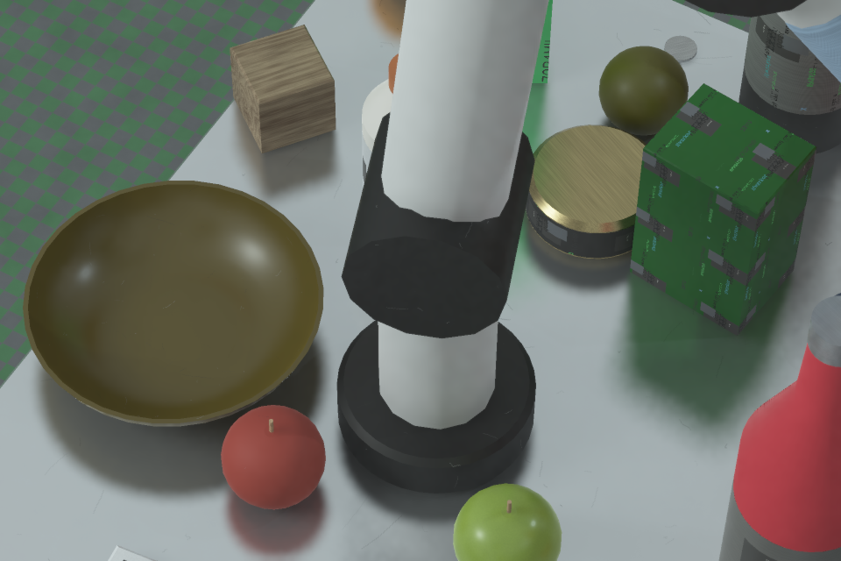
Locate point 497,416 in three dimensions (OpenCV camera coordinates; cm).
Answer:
(4.4, 7.9, 164.0)

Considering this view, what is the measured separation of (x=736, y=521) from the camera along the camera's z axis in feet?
4.852

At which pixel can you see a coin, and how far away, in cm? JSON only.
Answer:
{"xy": [681, 48], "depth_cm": 185.2}

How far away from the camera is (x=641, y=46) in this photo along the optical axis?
1.788 meters

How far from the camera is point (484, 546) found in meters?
1.573

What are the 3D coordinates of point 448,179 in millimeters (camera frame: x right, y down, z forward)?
(14, -52, 1447)

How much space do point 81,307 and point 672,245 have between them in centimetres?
35.9

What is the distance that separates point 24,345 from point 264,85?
3.642 ft

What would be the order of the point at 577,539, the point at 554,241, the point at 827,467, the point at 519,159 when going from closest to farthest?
the point at 827,467 → the point at 519,159 → the point at 577,539 → the point at 554,241

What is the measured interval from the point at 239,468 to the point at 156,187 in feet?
0.702

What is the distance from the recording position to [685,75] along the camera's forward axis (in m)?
1.789

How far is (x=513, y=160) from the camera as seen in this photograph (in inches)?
57.93

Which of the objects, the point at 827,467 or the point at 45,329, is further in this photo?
the point at 45,329

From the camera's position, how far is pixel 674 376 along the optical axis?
1.700 m

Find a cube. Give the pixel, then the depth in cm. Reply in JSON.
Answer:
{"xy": [283, 88], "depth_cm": 176.5}

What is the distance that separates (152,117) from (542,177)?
1.306 meters

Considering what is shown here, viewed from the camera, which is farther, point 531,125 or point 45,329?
point 531,125

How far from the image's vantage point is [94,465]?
1.661 metres

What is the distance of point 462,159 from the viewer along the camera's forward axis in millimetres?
1433
